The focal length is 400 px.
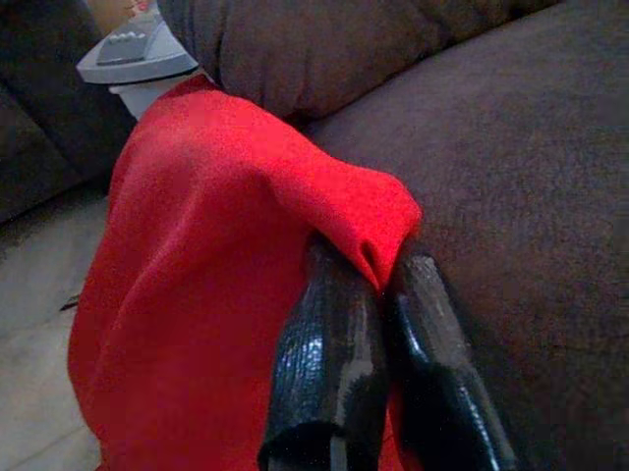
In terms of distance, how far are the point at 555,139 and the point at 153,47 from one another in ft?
1.911

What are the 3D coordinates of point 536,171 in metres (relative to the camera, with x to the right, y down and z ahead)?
(0.099, -0.026, 0.182)

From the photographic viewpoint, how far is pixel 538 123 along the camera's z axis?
198 mm

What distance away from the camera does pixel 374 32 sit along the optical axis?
0.257m

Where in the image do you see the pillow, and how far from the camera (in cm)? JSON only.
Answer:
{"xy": [227, 245], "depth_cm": 11.4}

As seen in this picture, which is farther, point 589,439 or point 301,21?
point 301,21

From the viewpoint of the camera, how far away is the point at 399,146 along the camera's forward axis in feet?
0.753

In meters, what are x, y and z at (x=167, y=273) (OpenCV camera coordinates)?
(-0.051, 0.015, 0.134)

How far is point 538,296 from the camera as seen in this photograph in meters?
0.154

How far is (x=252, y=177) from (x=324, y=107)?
0.630 ft

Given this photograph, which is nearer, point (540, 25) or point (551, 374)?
point (551, 374)

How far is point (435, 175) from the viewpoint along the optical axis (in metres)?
0.206

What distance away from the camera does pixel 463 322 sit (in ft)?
0.206

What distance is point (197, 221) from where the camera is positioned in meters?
0.114

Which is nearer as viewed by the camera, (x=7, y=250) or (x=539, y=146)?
(x=539, y=146)

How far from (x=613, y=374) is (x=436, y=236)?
0.083 meters

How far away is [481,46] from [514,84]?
55 millimetres

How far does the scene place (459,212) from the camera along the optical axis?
0.189 meters

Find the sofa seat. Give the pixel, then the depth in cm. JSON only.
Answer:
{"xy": [520, 177], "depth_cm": 18.4}
